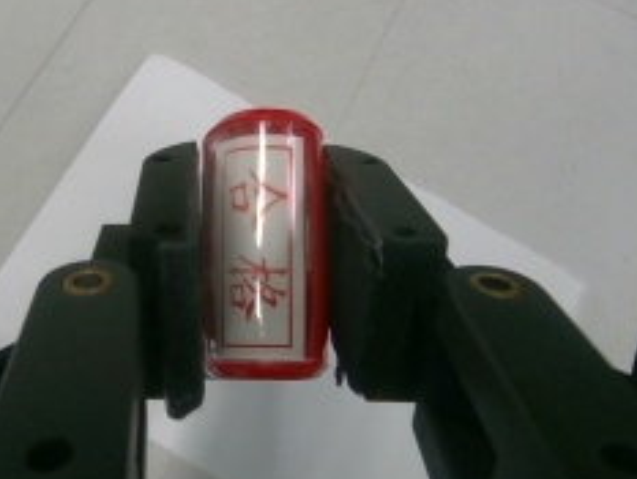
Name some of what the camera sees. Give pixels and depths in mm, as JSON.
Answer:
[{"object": "red stamp", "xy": [263, 244], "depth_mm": 102}]

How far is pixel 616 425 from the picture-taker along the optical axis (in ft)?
0.20

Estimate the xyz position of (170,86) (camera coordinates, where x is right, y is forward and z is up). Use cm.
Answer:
(-4.7, 18.2, 4.8)

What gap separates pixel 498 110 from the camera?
8.21 inches

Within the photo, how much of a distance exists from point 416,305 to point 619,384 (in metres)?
0.03

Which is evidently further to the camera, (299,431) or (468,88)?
(468,88)

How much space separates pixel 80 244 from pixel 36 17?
7.9 centimetres

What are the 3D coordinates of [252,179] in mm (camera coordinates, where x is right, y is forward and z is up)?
(-12, 103, 10)

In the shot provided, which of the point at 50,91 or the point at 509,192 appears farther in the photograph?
the point at 509,192

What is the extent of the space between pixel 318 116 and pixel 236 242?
0.10 meters

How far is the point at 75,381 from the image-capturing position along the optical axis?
0.192 ft

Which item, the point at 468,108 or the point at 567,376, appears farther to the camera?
the point at 468,108

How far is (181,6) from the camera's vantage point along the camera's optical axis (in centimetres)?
19.3

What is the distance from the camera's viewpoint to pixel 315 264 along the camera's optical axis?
0.10m

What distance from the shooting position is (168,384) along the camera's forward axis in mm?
87

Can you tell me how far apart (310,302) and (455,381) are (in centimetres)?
3.0

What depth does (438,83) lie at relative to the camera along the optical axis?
8.13 inches

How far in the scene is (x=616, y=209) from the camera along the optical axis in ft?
0.68
